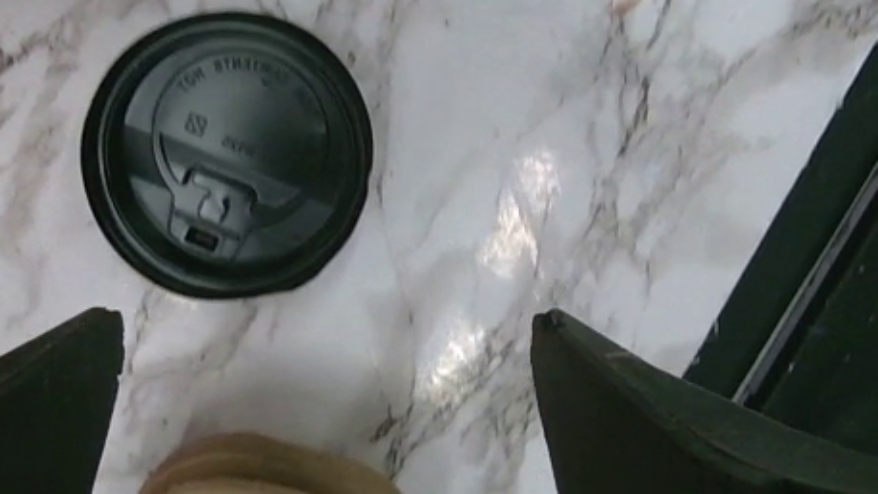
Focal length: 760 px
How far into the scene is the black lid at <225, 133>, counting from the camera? about 249 millimetres
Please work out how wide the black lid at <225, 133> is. about 92 millimetres
